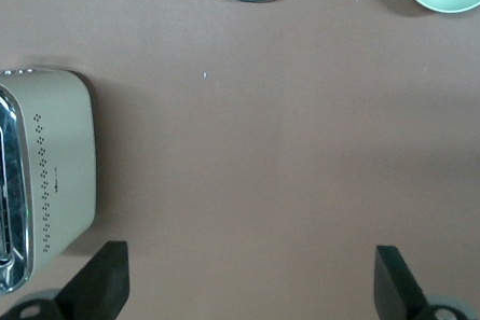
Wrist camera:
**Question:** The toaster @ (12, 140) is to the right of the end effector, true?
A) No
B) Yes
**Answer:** A

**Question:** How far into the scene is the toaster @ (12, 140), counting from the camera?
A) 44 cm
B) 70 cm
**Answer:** A

